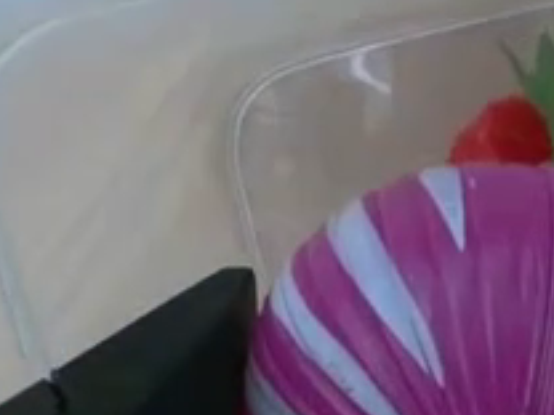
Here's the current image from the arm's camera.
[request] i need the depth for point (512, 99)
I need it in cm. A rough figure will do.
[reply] The image puts point (512, 99) at a depth of 15 cm.
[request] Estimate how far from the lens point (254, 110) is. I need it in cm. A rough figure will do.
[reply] The depth of point (254, 110) is 16 cm.
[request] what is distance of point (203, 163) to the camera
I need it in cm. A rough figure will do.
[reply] Point (203, 163) has a depth from the camera of 17 cm.
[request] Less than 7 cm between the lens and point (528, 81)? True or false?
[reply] false
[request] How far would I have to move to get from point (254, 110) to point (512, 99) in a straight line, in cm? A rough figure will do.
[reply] As the crow flies, point (254, 110) to point (512, 99) is 5 cm.
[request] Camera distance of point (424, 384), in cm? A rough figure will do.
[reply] The distance between the lens and point (424, 384) is 8 cm.
